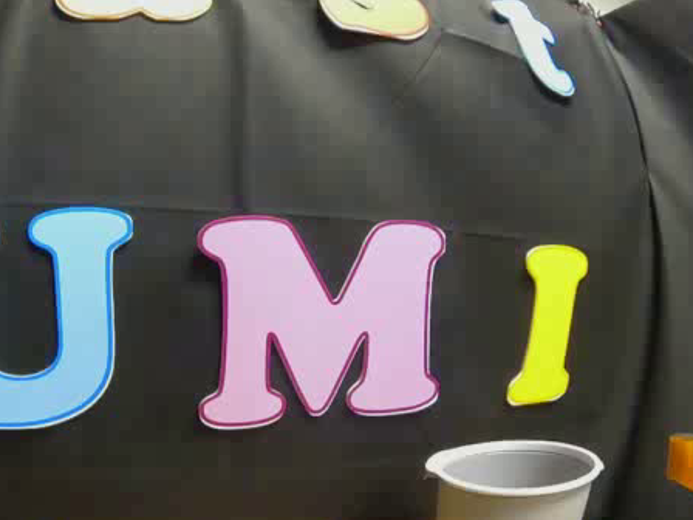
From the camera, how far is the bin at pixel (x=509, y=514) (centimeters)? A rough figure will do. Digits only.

48

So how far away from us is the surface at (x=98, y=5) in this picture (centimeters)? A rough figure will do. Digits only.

62

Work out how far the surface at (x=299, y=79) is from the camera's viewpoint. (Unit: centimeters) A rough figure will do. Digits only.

73

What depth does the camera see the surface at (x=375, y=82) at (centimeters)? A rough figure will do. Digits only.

78

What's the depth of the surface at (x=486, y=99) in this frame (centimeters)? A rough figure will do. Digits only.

86

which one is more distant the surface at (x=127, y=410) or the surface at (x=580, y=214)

surface at (x=580, y=214)

